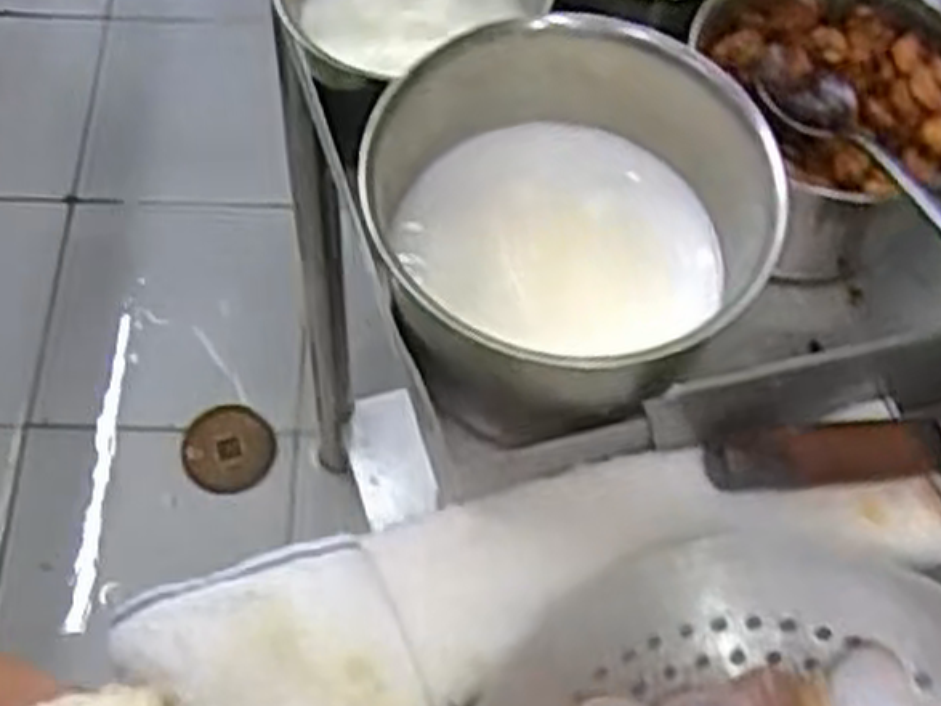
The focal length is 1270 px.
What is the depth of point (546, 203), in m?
0.482
